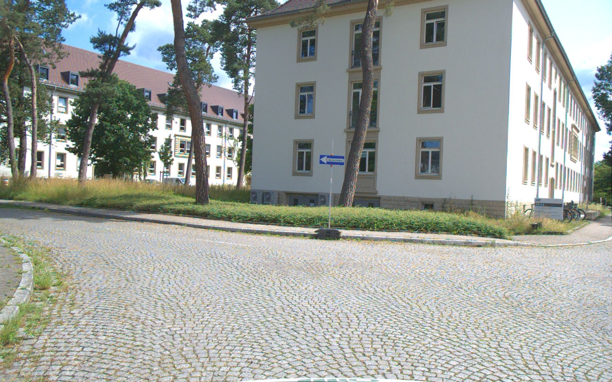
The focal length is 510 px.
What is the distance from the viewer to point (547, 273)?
10.0 meters

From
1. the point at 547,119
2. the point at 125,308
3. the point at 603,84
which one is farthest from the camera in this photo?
the point at 603,84

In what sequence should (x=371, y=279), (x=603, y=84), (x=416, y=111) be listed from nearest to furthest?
(x=371, y=279) < (x=416, y=111) < (x=603, y=84)

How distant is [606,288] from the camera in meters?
8.65

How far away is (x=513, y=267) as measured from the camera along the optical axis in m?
10.6

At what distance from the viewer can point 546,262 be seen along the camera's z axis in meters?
12.0

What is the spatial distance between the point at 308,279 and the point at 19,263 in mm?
4724

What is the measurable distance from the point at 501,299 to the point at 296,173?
1045 inches

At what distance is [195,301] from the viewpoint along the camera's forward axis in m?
6.68

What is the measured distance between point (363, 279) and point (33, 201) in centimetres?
2277

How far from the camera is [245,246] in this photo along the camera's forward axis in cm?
1230

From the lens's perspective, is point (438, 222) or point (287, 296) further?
point (438, 222)

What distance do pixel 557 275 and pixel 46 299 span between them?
8648 millimetres

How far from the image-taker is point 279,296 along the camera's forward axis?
7071 mm

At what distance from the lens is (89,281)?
794cm

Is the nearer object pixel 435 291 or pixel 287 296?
pixel 287 296

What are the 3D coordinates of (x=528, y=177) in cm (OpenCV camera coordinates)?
(1334, -60, 3161)

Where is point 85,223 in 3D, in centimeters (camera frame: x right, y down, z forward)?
(-735, 112, 1681)

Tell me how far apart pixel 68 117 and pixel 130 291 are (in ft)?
220

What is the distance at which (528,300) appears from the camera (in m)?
7.21

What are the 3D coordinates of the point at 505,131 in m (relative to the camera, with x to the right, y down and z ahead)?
(10.08, -2.78, 26.65)

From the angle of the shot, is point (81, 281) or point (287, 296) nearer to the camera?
point (287, 296)

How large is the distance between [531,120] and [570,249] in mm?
18601
